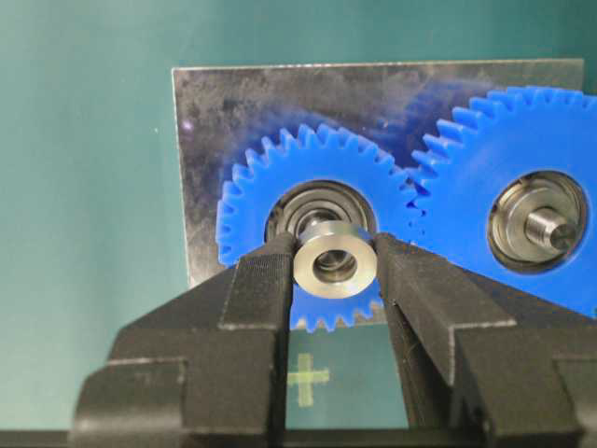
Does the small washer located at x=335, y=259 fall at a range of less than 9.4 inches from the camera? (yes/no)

Yes

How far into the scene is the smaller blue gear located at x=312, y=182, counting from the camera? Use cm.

The range from the camera to the smaller blue gear located at x=312, y=182 is 18.2 centimetres.

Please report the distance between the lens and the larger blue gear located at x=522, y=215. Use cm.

The larger blue gear located at x=522, y=215 sits 18.7 centimetres from the camera.

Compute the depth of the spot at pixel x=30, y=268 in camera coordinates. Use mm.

Looking through the camera, the spot at pixel x=30, y=268 is about 241 millimetres away.

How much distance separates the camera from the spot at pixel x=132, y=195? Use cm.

The range from the camera to the spot at pixel x=132, y=195 is 23.8 centimetres.

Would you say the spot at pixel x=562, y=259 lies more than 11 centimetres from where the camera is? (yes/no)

Yes

